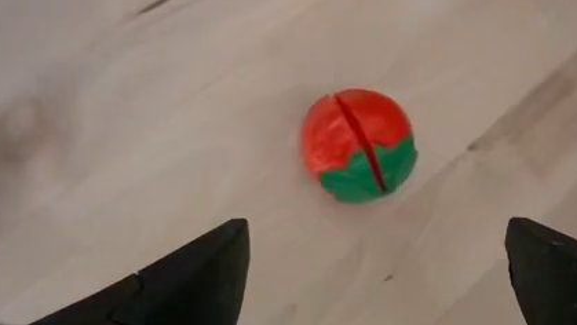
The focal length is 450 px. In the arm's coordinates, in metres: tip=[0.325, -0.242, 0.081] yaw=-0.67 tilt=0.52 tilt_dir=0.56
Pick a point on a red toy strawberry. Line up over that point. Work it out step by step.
Red toy strawberry: pixel (358, 146)
Where the gripper would land: (312, 231)
Gap right in the picture ≈ 0.009 m
Gap up in the picture ≈ 0.030 m
Picture right, in the arm's axes = (cos(yaw), sin(yaw)) = (cos(-0.67), sin(-0.67)) = (0.784, -0.621)
Picture up, in the arm's axes = (-sin(yaw), cos(yaw)) = (0.621, 0.784)
Move = gap right × picture right + gap up × picture up = 0.009 × (0.784, -0.621) + 0.030 × (0.621, 0.784) = (0.026, 0.018) m
New position = tip + move = (0.325, -0.242) + (0.026, 0.018) = (0.351, -0.224) m
Length of the move = √(0.026² + 0.018²) = 0.032 m
Lined up before moving (within 0.02 m)? 0.032 ≥ 0.02, so no
